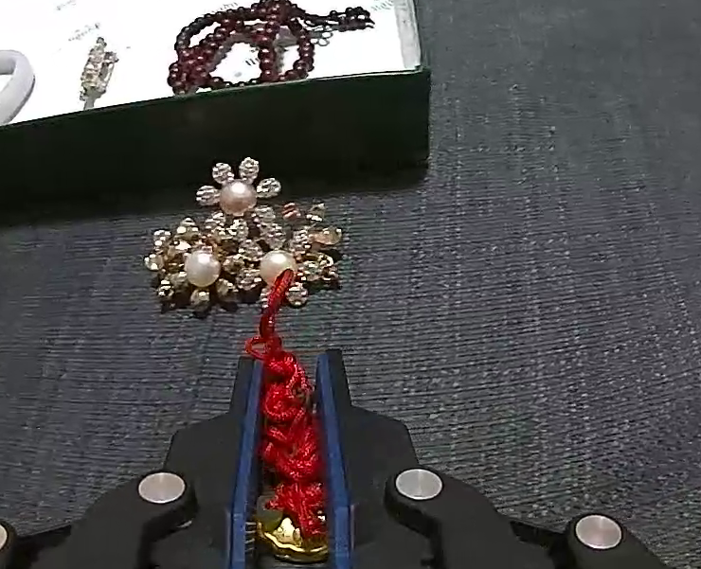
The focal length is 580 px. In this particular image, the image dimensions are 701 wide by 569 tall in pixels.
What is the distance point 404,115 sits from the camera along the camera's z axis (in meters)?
0.15

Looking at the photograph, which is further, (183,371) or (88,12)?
(88,12)

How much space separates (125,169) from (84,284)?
0.04m

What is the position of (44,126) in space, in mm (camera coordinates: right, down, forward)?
(-90, -46, 151)

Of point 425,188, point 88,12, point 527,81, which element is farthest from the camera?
point 88,12

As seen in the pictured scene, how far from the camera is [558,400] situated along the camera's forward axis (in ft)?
0.42

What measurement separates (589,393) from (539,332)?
0.79 inches

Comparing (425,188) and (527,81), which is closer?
(425,188)

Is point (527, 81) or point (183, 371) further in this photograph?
point (527, 81)

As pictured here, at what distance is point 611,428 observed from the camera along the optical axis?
123 millimetres

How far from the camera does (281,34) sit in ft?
0.71

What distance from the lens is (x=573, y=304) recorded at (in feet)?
0.47

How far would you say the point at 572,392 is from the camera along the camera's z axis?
0.423ft

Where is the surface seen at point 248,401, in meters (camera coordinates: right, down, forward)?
(-0.018, 0.021, 0.101)

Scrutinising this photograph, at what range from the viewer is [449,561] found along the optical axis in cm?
6.5

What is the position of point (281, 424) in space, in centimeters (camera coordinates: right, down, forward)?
(-1.3, 2.8, 11.5)

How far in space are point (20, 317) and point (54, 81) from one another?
4.94 inches

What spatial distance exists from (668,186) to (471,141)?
6.5cm

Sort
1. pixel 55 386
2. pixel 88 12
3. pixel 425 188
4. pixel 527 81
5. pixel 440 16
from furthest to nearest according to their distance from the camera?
pixel 88 12, pixel 440 16, pixel 527 81, pixel 425 188, pixel 55 386

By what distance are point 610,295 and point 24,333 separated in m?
0.16

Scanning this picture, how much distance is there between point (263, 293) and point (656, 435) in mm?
105

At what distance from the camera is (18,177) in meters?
0.17

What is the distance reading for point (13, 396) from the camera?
0.14 metres
